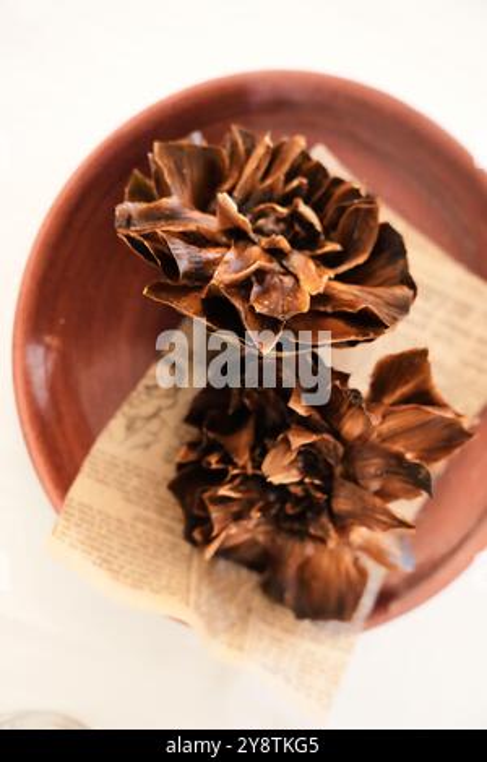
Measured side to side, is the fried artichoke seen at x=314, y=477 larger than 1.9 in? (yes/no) Yes
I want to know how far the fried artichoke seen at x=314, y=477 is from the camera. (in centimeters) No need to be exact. 48
